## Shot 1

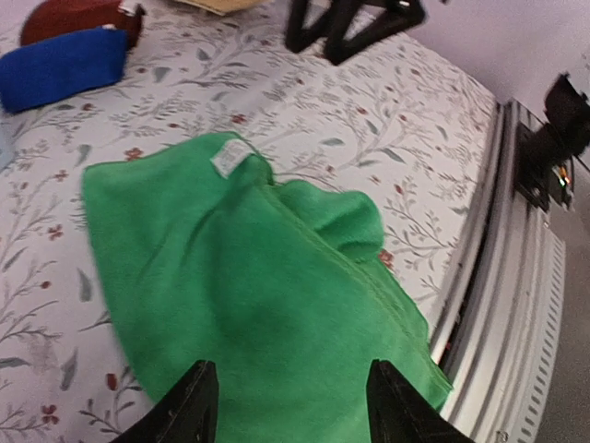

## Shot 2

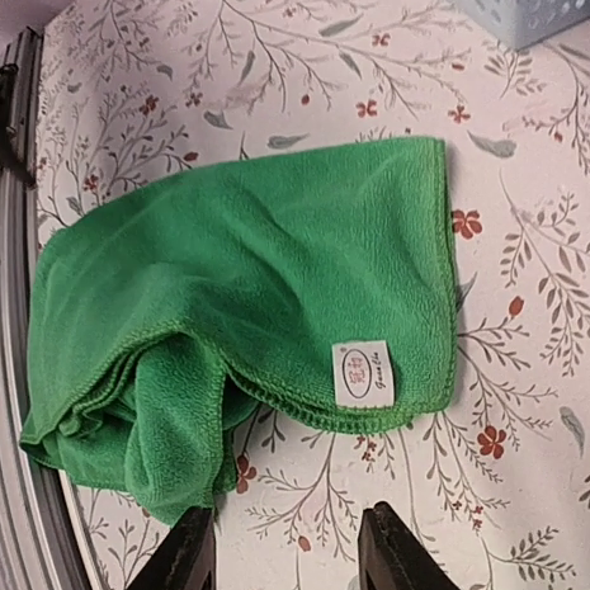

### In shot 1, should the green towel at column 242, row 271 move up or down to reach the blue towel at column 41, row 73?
Up.

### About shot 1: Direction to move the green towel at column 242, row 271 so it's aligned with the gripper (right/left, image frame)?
Right.

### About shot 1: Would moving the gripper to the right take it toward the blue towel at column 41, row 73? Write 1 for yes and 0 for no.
0

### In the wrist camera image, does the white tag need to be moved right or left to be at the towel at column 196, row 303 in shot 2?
Left.

